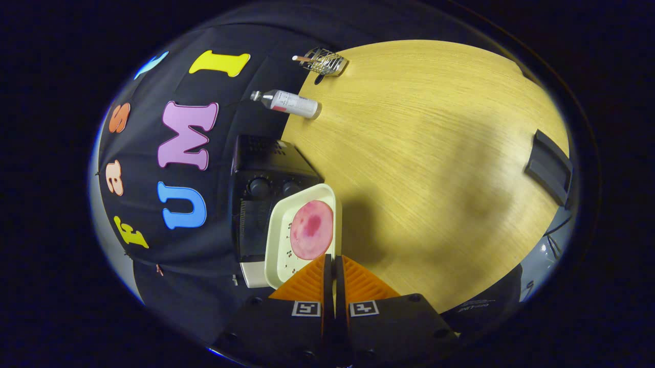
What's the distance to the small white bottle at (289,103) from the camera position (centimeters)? 35.7 centimeters.
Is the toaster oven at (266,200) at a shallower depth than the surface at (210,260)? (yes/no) Yes.
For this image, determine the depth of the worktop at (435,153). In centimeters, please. 18.9 centimeters.
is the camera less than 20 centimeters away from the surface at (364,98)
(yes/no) No.
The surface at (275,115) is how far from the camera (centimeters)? 69.4 centimeters.
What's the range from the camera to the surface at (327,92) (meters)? 0.392 meters.
